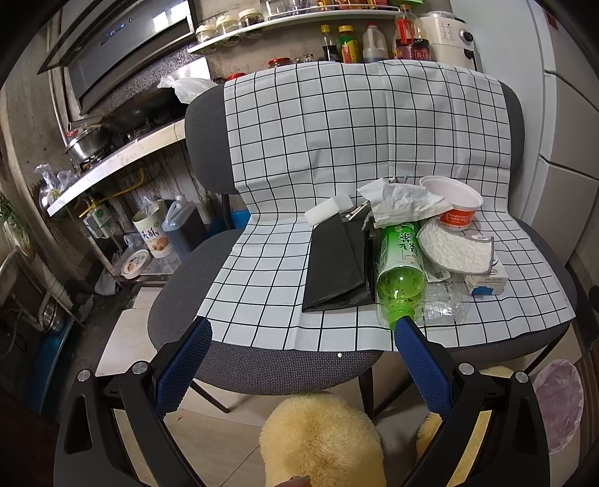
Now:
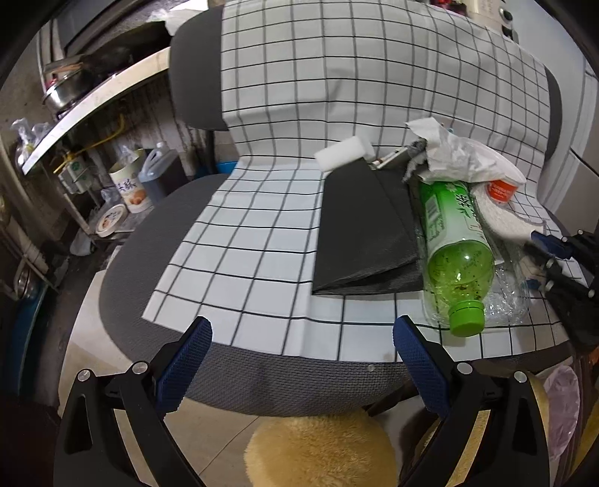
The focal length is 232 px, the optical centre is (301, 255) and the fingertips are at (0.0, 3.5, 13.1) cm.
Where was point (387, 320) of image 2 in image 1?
[351, 324]
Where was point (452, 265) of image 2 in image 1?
[390, 285]
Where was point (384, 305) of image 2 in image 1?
[350, 315]
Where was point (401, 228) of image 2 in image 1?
[354, 264]
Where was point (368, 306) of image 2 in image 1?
[339, 316]
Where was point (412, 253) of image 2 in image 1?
[360, 280]
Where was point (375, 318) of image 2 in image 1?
[343, 324]
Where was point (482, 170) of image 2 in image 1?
[428, 208]
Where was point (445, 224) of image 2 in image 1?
[387, 257]
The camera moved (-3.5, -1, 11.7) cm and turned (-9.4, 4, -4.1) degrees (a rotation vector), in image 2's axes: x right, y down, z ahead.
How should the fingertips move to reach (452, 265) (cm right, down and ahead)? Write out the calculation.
Match in image 1: (390, 285)
Lens distortion: too large to triangulate
Estimated depth ≈ 16.6 cm
Right of the camera ≈ 12.7 cm
Down from the camera ≈ 0.8 cm
From the fingertips = (right, down, depth) - fingertips = (12.7, 0.8, 16.6) - (0.0, 3.5, 13.1) = (12.7, -2.7, 3.5) cm
If I closed now, would that point be between the fingertips? no
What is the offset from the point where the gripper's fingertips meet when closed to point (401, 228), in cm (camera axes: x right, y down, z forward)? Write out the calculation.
Match in image 1: (354, 264)
Lens distortion: too large to triangulate
Estimated depth ≈ 18.2 cm
Right of the camera ≈ 8.5 cm
Down from the camera ≈ -2.3 cm
From the fingertips = (right, down, depth) - fingertips = (8.5, -2.3, 18.2) - (0.0, 3.5, 13.1) = (8.5, -5.8, 5.1) cm
If I closed now, would that point be between the fingertips? no
